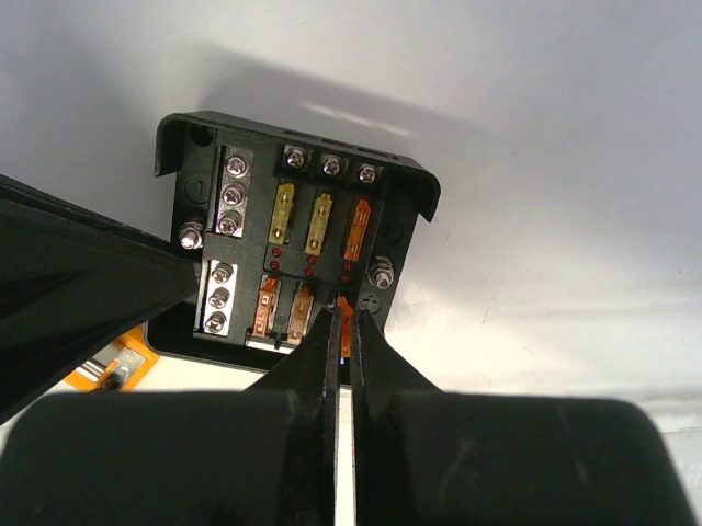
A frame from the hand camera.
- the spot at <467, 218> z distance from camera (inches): 6.8
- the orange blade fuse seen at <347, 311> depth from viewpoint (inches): 5.6
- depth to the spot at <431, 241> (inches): 6.9
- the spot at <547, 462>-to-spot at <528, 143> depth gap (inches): 5.2
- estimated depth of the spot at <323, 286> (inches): 6.1
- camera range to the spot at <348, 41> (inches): 5.7
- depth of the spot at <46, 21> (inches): 5.5
